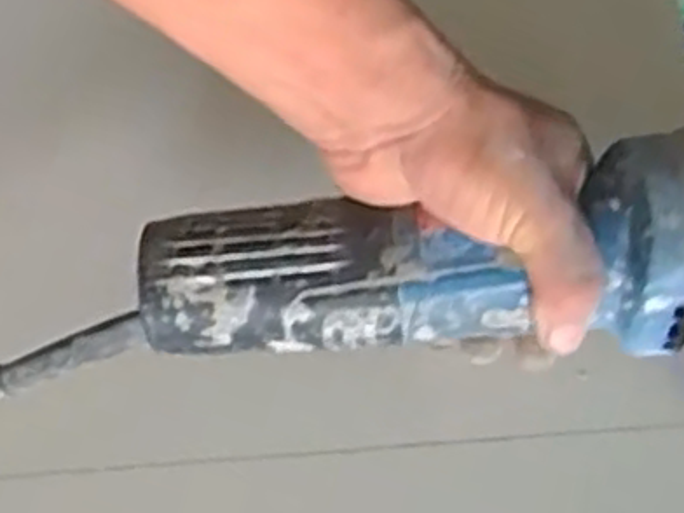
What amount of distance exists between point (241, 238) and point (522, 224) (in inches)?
4.15

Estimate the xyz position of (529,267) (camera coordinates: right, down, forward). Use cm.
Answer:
(6.5, 0.4, 35.9)

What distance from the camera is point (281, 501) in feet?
1.564

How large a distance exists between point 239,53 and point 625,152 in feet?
0.488

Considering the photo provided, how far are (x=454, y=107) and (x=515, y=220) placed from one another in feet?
0.144

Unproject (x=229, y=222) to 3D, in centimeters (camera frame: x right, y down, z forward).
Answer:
(-4.3, -1.3, 39.7)

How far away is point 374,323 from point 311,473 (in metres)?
0.131

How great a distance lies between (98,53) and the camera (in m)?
0.550

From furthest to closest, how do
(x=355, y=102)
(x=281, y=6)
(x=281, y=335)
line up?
(x=281, y=335) > (x=355, y=102) > (x=281, y=6)

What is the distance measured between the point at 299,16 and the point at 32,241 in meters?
0.236

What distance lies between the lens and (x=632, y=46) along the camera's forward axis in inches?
23.28

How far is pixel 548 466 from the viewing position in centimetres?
48.7

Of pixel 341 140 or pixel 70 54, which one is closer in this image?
pixel 341 140

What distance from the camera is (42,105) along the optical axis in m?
0.539

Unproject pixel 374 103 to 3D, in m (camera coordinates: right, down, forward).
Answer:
(0.011, -0.051, 0.347)

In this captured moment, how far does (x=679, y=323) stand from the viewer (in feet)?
1.230

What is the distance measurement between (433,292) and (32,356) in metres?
0.154

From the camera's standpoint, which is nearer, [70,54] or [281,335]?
[281,335]

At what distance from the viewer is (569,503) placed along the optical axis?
48.2 cm

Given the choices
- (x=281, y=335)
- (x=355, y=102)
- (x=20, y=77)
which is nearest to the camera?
(x=355, y=102)

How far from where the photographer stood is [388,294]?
0.377 meters

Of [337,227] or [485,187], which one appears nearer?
[485,187]

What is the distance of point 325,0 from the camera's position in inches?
12.56
